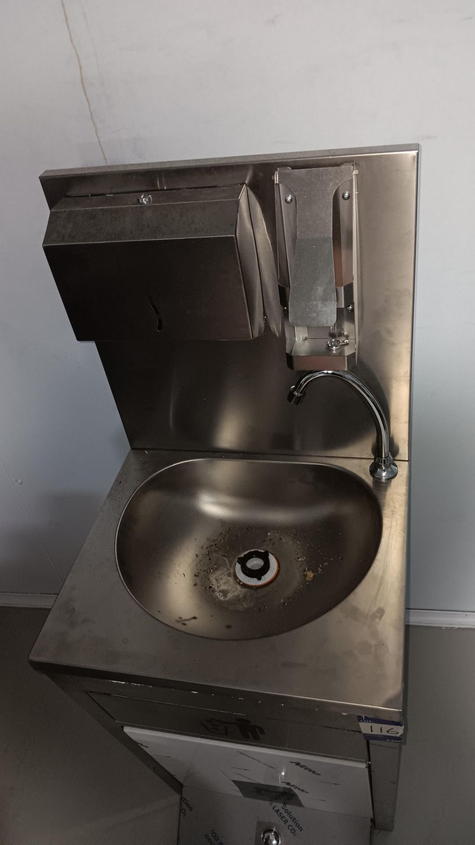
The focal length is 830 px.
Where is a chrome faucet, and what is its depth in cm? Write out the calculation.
Pixel: (374, 409)
Endpoints: (316, 372), (396, 474)
Apparent size = √((396 - 316)² + (474 - 372)²) = 130 px
True size ≈ 17.2 cm
Distance = focal length · true size / apparent size = 830 · 17.2 / 130 = 109.8 cm
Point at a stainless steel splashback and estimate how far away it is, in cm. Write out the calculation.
Pixel: (257, 366)
Endpoints: (133, 447), (417, 181)
Apparent size = √((417 - 133)² + (447 - 181)²) = 389 px
True size ≈ 52.9 cm
Distance = focal length · true size / apparent size = 830 · 52.9 / 389 = 112.9 cm
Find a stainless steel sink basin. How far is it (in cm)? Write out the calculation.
Pixel: (235, 524)
Endpoints: (116, 557), (379, 529)
Apparent size = √((379 - 116)² + (557 - 529)²) = 264 px
True size ≈ 37.1 cm
Distance = focal length · true size / apparent size = 830 · 37.1 / 264 = 116.6 cm
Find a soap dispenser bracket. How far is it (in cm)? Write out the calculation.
Pixel: (318, 265)
Endpoints: (314, 167), (323, 369)
Apparent size = √((323 - 314)² + (369 - 167)²) = 202 px
True size ≈ 23.4 cm
Distance = focal length · true size / apparent size = 830 · 23.4 / 202 = 96.1 cm
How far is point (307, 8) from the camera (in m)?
0.940
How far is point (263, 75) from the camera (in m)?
0.988
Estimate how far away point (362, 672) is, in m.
0.929
